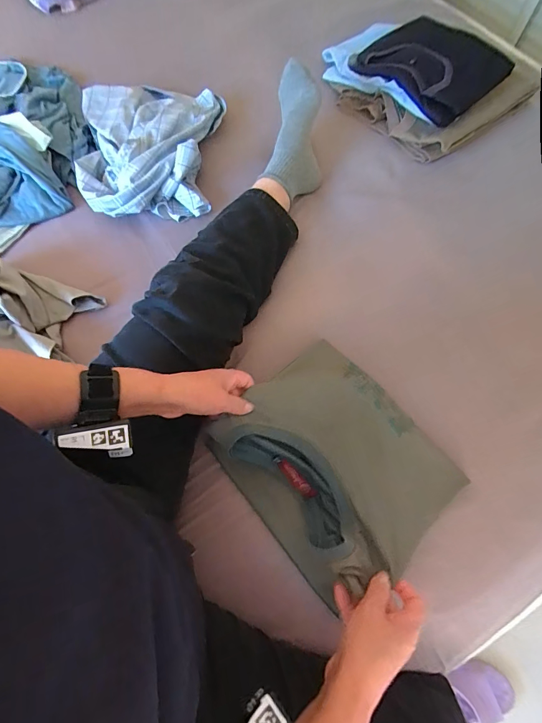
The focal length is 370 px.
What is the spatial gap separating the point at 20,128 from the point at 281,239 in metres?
0.544

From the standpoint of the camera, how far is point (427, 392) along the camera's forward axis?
595mm

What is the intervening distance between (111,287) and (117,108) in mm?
408

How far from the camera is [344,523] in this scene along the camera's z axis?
446 millimetres

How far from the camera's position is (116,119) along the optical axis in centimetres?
75.9

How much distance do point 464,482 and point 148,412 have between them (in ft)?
1.344

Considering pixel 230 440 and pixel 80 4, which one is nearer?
pixel 230 440

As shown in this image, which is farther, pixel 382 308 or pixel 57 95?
pixel 57 95

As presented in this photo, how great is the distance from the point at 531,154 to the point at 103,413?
909mm

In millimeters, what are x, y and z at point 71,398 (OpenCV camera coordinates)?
(-200, 37, 371)

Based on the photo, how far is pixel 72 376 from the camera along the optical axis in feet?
1.220

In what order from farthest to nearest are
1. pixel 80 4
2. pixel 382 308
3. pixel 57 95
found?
pixel 80 4, pixel 57 95, pixel 382 308

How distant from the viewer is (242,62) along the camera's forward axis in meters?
1.029

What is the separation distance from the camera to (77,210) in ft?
2.405

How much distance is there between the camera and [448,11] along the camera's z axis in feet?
3.143

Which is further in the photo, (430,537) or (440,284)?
(440,284)

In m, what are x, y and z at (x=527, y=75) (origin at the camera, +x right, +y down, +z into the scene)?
(0.538, -0.598, 0.776)

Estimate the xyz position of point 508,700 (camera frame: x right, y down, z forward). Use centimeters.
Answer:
(50.2, 71.7, 78.5)

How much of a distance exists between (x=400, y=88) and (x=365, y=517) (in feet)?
2.710

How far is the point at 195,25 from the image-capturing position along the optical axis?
102.8 centimetres

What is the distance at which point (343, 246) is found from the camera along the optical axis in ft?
2.217

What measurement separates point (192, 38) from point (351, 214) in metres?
0.818

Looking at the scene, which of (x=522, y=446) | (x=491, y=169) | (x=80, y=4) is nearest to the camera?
(x=522, y=446)
